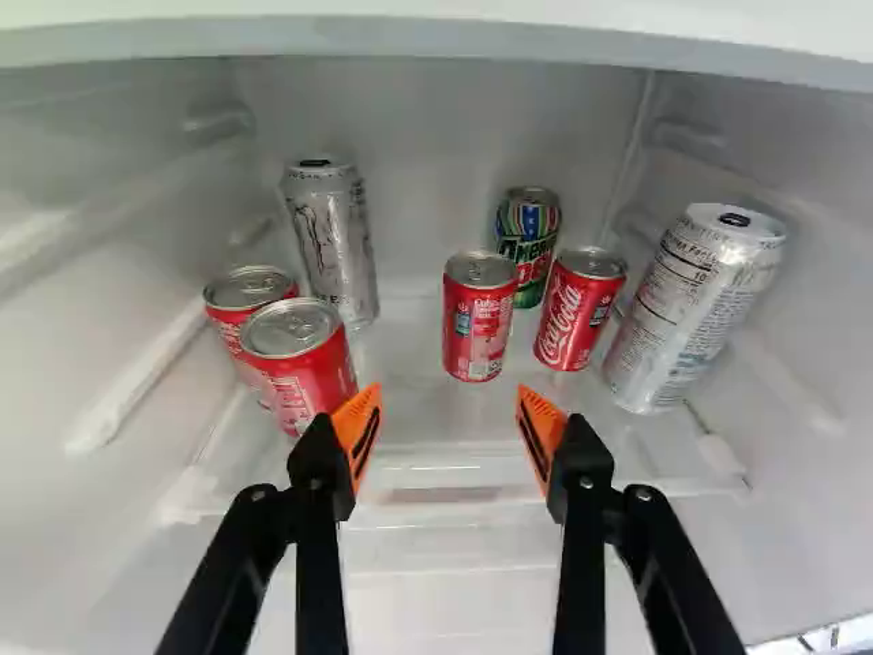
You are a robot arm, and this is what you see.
1. If you measured the neighboring can at (716,259) with a tape, what would you get along its longest side? Give it in centimetres.
Approximately 15.6 cm
2. Estimate the camera's range to the neighboring can at (716,259). Give it in centimetres.
Approximately 18.4 cm
3. Width of the red can at (587,279) please. Give it in centimetres.
Approximately 5.1 cm
